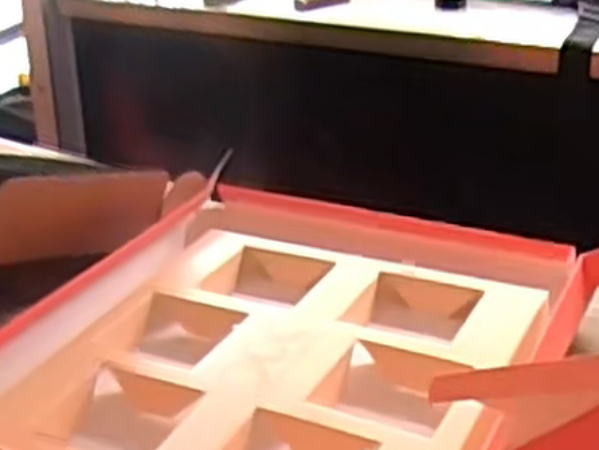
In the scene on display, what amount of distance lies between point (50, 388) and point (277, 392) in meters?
0.155

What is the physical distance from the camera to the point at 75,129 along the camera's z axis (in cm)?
158.4

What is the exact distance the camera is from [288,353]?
73.6cm

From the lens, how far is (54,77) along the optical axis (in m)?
1.533

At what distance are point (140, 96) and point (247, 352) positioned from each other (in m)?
1.987

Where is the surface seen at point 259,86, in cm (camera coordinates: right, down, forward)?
(-9.1, -31.7, 242.8)

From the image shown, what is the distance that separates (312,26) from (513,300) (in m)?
0.648

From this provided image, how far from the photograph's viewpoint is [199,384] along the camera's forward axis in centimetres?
70.5

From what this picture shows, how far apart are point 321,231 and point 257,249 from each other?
130mm

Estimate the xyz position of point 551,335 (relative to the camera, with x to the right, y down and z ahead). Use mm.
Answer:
(178, 78, 768)

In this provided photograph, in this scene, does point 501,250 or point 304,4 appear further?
point 304,4

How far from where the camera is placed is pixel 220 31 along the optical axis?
4.676ft

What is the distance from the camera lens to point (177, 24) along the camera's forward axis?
1.477 m

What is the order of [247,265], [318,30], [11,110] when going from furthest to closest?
[11,110] → [318,30] → [247,265]

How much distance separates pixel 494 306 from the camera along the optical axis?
0.804 m

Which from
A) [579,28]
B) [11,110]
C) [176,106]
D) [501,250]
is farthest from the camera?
[176,106]

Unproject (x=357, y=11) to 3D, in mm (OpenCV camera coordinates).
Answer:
(74, -272, 1361)

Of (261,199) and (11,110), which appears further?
(11,110)

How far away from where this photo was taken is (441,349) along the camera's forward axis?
0.767m

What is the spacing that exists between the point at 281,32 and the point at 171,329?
0.667m

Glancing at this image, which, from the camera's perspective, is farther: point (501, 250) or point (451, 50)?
point (451, 50)

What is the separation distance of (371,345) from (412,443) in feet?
0.421

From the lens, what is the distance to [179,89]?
2601 mm
